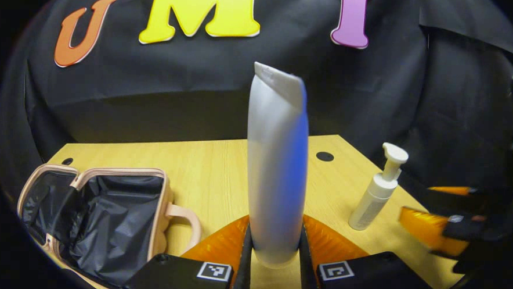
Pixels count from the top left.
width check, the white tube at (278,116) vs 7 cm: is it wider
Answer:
no
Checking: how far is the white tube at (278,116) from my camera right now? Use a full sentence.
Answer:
The photo places the white tube at (278,116) at a depth of 7.6 cm.
